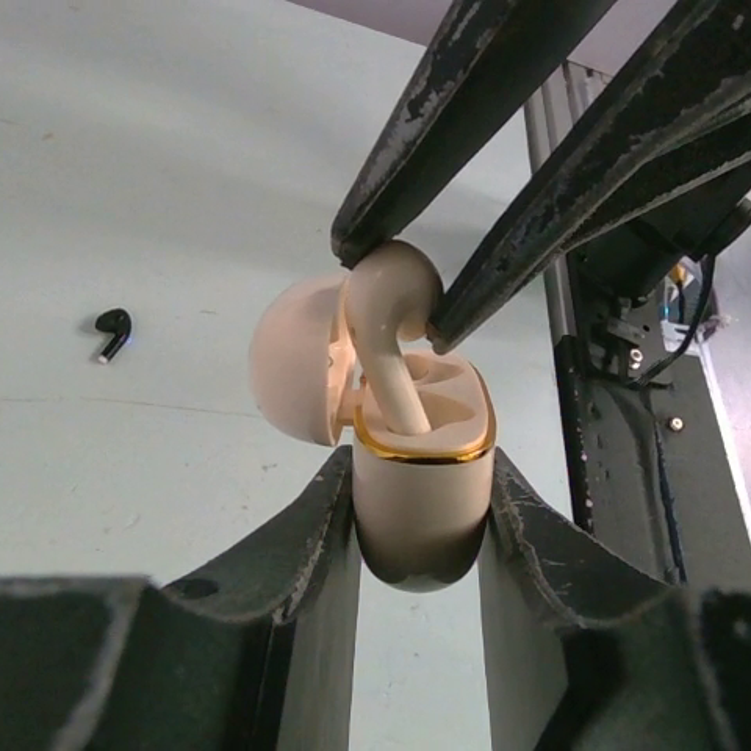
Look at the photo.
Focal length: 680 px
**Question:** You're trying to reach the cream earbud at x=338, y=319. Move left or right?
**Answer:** left

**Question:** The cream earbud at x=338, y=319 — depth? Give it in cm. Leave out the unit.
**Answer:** 9.7

